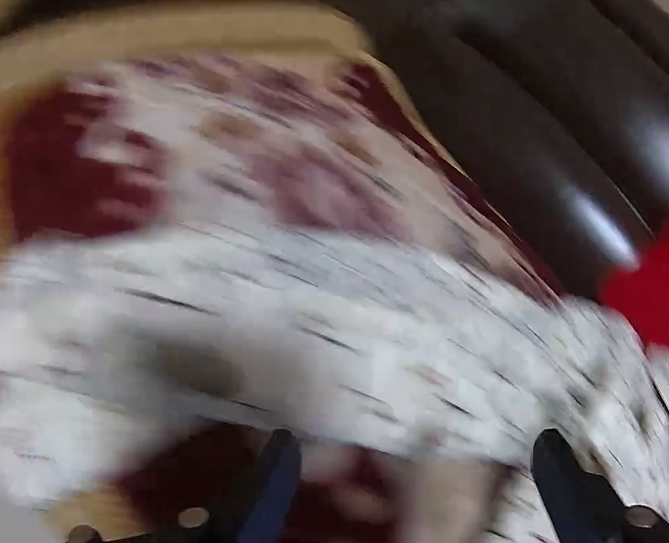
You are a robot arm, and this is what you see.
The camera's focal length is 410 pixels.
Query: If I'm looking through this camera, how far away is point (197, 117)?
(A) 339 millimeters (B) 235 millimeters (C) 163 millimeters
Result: (A)
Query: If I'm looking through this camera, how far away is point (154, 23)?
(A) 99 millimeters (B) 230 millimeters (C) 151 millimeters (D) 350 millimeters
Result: (D)
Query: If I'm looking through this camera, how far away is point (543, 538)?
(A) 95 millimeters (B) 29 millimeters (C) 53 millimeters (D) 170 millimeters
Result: (D)
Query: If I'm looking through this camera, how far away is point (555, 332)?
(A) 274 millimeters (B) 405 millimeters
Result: (A)
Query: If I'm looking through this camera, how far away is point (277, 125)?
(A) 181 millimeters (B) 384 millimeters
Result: (B)
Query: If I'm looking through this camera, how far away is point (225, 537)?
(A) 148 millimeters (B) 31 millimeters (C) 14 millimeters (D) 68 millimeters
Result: (D)
